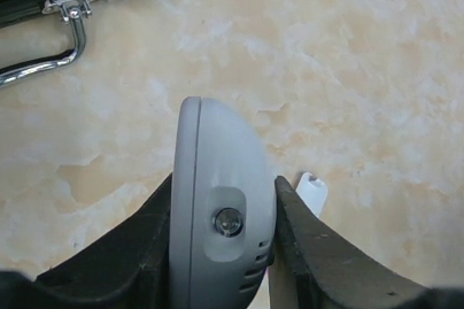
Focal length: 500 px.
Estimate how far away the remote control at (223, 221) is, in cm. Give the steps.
Physical size: about 1.9 cm
Edges: (170, 219), (274, 223)
Size in pixels = sqrt((274 - 170)^2 + (223 - 219)^2) = 104 px
Distance from the camera = focal length * physical size / size in pixels = 500 * 1.9 / 104 = 9.1 cm
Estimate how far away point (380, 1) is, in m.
0.455
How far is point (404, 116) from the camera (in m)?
0.436
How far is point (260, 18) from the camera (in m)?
0.396
